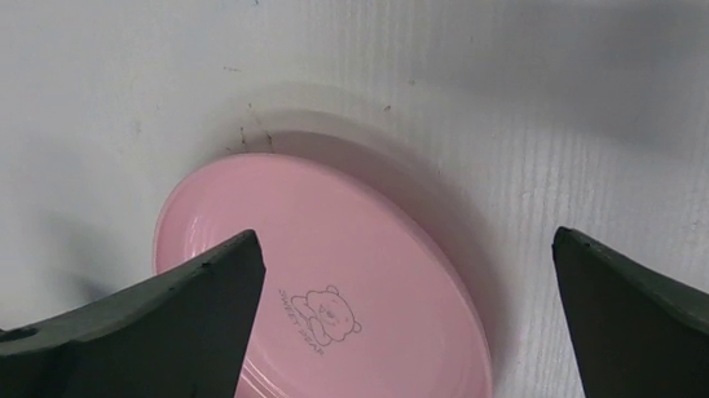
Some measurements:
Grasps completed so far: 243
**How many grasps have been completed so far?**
243 grasps

**How deep is the glossy pink plate at (349,328) relative to the fingertips, in the gripper's pointing direction (inches)? A rough figure will do.**
1 inch.

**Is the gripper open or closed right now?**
It's open.

**In this wrist-cam shot, is the glossy pink plate at (349,328) on the left or the right side of the fingers?**
Left.

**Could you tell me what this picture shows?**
A pink dish with a small line drawing of a bear sits on a whitish surface, with two dark gripper fingers reaching in from the bottom of the view.

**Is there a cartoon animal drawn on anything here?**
Yes, there is.

